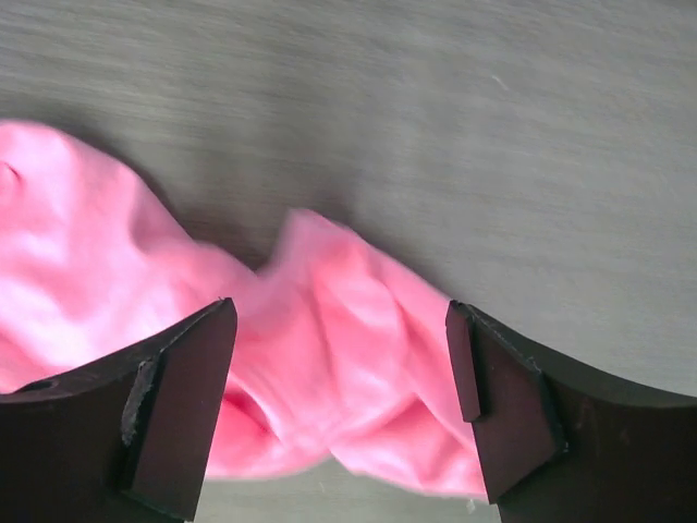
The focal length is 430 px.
What's the left-right separation from the fingertips to the pink cloth at pixel column 340, row 375? Measure in centimeters. -> left by 0.2cm
The pink cloth at pixel column 340, row 375 — how far ahead of the fingertips along the approach axis? Measure in centimeters. -> 0.7cm
